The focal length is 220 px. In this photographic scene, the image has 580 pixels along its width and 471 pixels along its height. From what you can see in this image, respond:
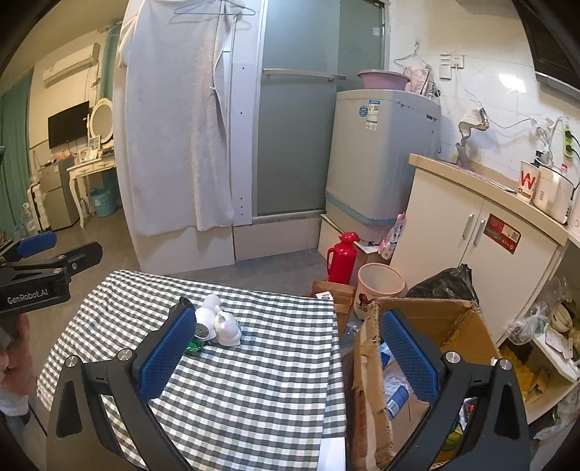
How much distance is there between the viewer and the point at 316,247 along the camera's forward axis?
160.9 centimetres

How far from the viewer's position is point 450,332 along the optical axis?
1.129 feet

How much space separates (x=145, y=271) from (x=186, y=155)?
758mm

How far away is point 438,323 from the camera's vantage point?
13.40 inches

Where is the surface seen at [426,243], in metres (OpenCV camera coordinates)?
(0.588, 0.001, 0.843)

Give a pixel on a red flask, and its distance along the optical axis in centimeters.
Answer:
(341, 259), 107.3 centimeters

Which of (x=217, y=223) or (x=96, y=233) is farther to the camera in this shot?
(x=96, y=233)

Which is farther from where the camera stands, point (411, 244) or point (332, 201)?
point (332, 201)

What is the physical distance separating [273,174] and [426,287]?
985 mm

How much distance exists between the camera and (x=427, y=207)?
80.9cm

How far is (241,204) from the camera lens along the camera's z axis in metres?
1.256

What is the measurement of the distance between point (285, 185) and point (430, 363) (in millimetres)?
1311

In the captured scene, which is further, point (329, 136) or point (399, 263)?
point (329, 136)

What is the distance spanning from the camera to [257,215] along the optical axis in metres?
1.350

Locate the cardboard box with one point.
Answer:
(430, 318)

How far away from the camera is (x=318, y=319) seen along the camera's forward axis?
0.405 metres

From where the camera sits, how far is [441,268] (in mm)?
774

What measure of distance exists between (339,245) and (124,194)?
3.759 ft

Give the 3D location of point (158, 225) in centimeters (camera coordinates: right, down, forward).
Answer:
(-69.6, -9.5, 104.1)

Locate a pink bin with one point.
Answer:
(381, 286)
